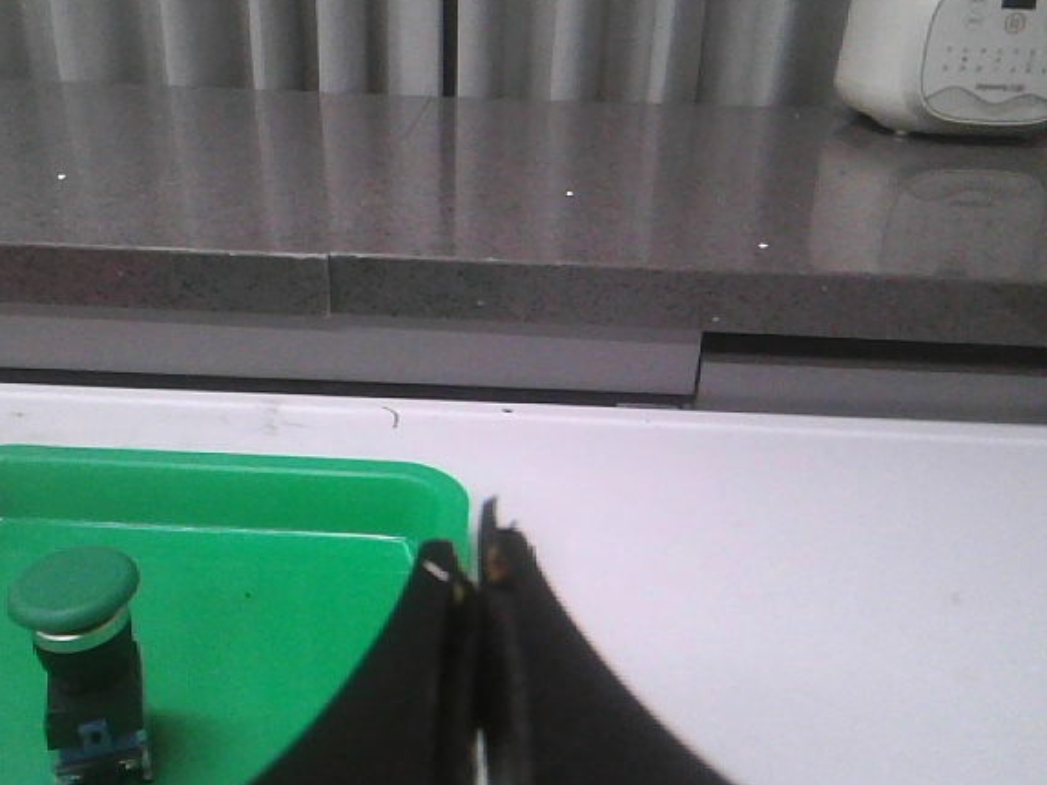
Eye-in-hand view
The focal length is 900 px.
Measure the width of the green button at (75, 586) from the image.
3.7 centimetres

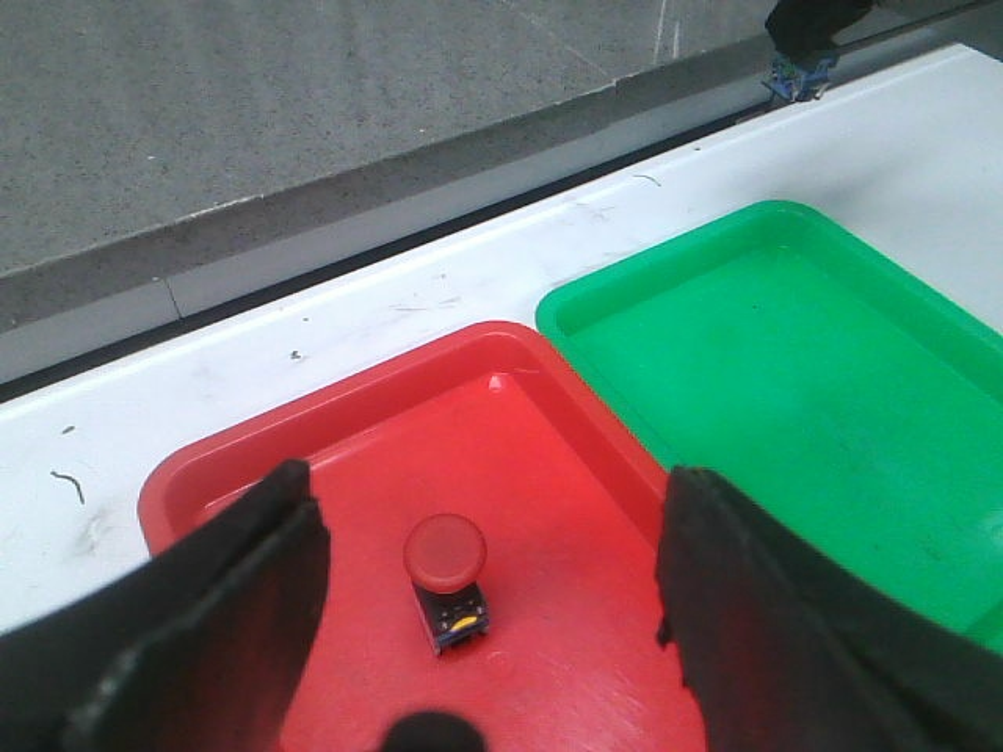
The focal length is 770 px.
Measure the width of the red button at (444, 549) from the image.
3.6 centimetres

